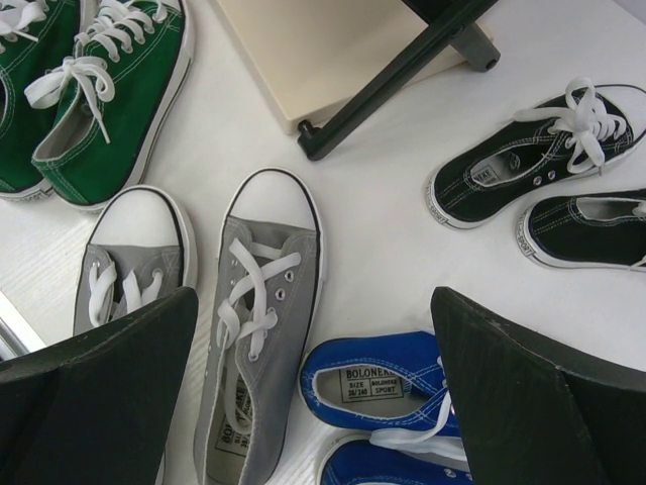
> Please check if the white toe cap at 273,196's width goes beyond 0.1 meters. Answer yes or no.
No.
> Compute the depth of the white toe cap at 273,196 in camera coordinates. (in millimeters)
319 millimeters.
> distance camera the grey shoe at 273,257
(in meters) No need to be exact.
0.30 meters.
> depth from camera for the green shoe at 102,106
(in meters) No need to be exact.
0.31 meters.
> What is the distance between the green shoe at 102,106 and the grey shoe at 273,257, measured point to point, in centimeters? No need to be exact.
18 centimeters.
